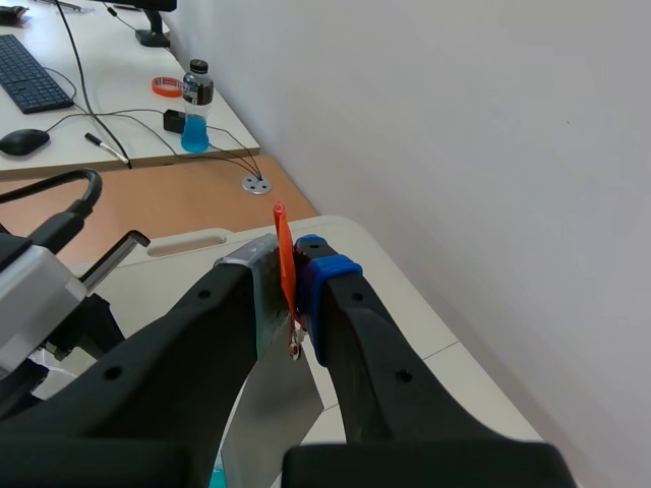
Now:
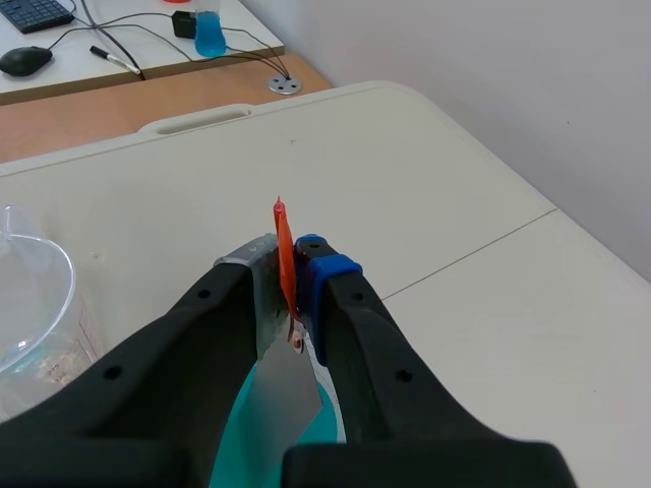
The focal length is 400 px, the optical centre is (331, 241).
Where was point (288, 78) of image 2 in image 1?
[260, 179]
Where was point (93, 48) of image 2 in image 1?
[87, 134]
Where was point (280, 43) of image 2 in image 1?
[256, 144]
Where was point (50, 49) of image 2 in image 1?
[47, 131]
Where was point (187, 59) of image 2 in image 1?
[172, 153]
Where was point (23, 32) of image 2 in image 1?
[24, 112]
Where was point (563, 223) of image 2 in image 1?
[462, 353]
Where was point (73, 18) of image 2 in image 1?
[73, 104]
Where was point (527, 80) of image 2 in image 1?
[450, 225]
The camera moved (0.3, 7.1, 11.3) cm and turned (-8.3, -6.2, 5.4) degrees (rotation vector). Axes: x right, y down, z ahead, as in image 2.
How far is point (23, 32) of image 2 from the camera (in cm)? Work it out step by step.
Same point in image 1: (24, 112)
Lens distortion: too large to triangulate
Estimated depth ≈ 82.8 cm
